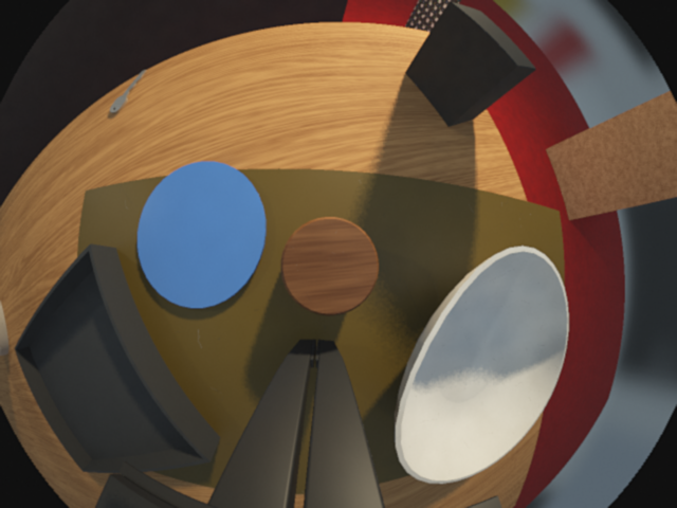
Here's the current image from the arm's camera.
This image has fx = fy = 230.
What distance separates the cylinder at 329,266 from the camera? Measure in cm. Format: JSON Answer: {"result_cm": 9.6}
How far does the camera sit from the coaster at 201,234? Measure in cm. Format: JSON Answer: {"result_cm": 11.4}
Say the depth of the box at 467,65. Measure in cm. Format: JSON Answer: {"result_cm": 10.3}
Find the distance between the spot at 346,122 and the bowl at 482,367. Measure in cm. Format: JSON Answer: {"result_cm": 21.0}
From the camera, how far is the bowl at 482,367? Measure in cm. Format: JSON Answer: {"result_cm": 14.1}
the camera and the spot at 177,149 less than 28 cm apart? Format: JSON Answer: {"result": true}
